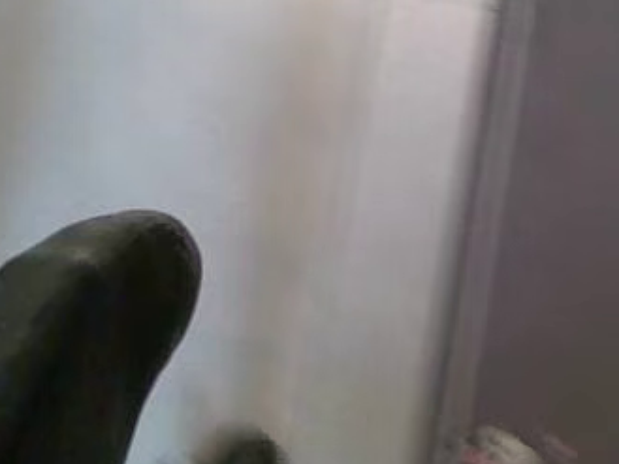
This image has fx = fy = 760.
How far off is the spot at pixel <339, 226> from whoever took this picture? Round it.

67 cm.

Tell me the distance from the viewpoint to the spot at pixel <461, 196>. Round it.

The spot at pixel <461, 196> sits about 67 cm away.

Estimate the distance between the camera and the spot at pixel <271, 459>. Round it.

Roughly 64 cm.

Quick check: how far is the spot at pixel <488, 391> from the spot at pixel <273, 387>? Round it.

Best guess: 18 cm.

Distance from camera to the spot at pixel <488, 391>: does it exceed 42 cm?

Yes.

